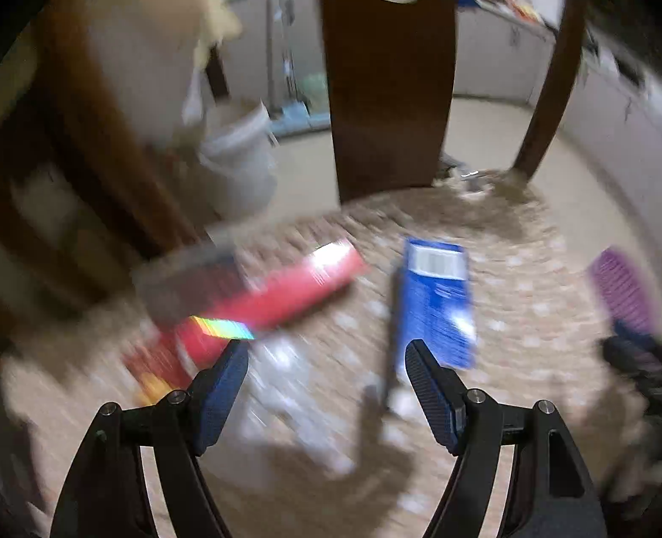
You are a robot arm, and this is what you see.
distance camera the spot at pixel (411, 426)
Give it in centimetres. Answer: Looks like 14.2 centimetres.
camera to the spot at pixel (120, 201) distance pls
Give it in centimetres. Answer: Close to 12.8 centimetres.
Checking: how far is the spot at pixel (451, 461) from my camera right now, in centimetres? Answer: It's about 12.5 centimetres away.
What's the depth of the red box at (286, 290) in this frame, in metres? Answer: Roughly 0.158 metres from the viewpoint.
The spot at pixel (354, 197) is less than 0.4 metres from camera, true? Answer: yes
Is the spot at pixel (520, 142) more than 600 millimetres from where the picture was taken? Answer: yes
